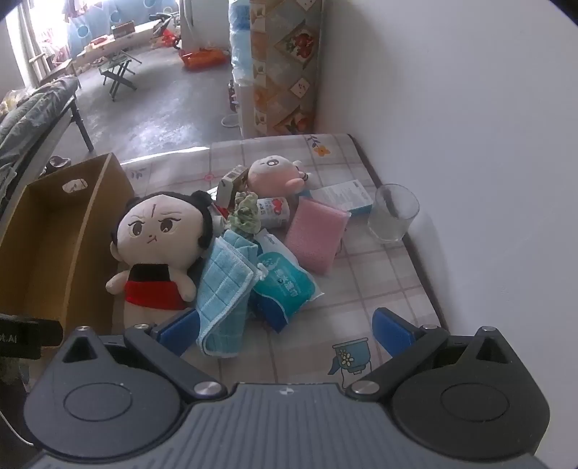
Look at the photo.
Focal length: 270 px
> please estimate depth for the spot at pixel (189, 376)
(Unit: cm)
6.1 cm or so.
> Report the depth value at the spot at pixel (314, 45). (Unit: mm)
607 mm, roughly.
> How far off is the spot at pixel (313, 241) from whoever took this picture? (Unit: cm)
Close to 40.3 cm.
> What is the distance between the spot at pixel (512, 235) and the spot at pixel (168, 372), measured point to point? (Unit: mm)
About 339 mm apart.
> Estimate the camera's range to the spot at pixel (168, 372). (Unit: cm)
About 6.1 cm.
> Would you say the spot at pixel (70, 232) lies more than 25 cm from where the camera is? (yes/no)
yes
